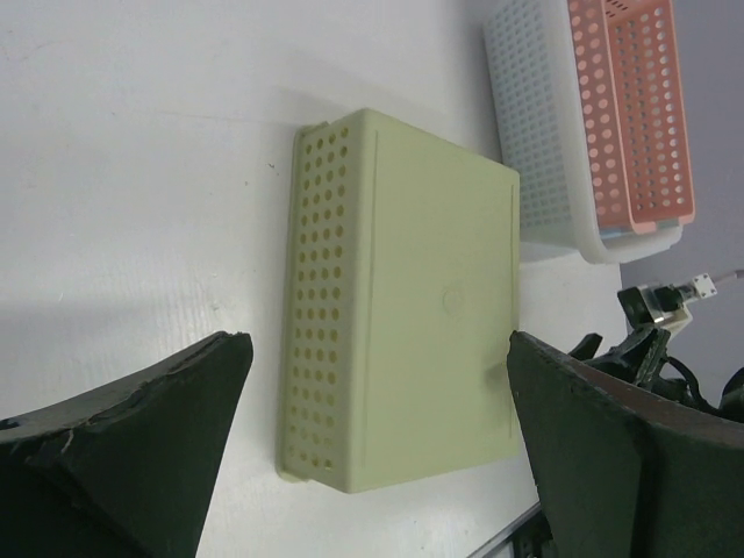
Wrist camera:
**sideways move needed to align with the basket at (x=587, y=90)? Give it in cm.**
21.4 centimeters right.

**In the direction the gripper is pointing, how far off is the basket at (x=587, y=90)? Give it in cm.**
~36.7 centimeters.

